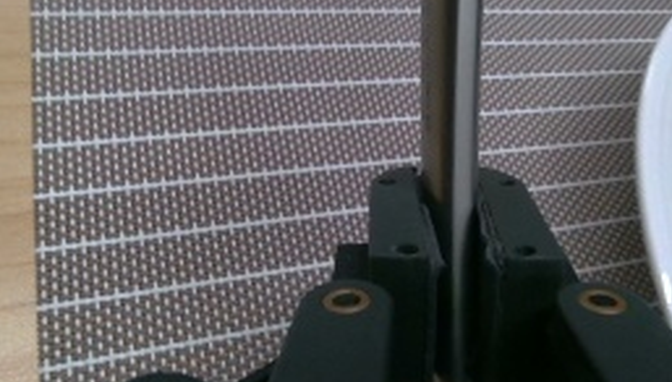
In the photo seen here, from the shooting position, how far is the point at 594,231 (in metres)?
0.15

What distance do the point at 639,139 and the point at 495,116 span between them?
0.159 feet

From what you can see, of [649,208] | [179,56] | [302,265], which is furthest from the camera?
[179,56]

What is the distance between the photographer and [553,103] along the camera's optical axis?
0.17 m

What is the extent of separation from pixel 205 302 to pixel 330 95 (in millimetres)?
65

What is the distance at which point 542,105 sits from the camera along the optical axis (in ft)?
0.55

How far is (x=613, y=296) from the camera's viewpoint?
0.07 metres

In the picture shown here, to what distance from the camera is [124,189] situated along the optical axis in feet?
0.45

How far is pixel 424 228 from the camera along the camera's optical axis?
87mm

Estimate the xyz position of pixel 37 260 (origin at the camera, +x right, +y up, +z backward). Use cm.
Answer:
(-6.2, -1.5, -12.7)

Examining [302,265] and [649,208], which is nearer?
[649,208]

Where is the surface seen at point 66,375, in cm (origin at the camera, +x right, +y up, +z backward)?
(-5.3, -3.7, -11.7)

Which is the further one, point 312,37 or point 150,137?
point 312,37

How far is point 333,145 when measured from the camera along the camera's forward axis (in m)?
0.15

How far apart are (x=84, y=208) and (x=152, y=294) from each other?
26mm

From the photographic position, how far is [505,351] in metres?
0.08

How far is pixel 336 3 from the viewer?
0.566 ft

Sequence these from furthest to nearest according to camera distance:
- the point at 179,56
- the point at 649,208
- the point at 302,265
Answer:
the point at 179,56
the point at 302,265
the point at 649,208

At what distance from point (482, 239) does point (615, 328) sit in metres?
0.03

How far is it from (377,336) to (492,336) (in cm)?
2.2

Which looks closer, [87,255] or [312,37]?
[87,255]

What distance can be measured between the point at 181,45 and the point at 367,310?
10.9 centimetres

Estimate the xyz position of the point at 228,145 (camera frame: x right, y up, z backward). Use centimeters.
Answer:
(-2.6, 1.1, -14.6)
